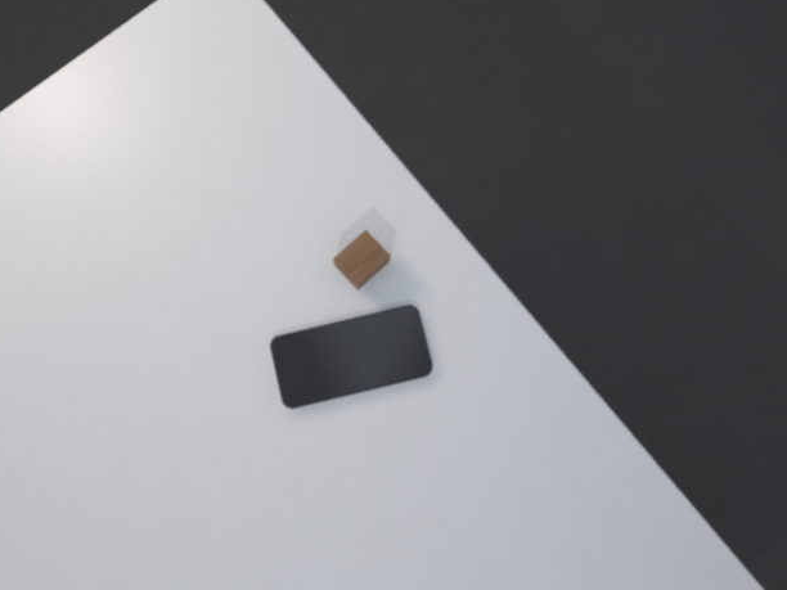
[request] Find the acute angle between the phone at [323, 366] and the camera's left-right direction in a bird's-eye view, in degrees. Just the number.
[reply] 14
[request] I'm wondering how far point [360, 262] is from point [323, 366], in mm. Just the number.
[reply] 110
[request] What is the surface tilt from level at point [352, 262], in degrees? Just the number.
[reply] 0
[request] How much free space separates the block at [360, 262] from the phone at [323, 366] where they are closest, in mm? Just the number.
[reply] 27
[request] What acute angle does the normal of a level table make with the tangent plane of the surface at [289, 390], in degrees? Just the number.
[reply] 90
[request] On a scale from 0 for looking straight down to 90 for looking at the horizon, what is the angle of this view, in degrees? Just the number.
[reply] 10
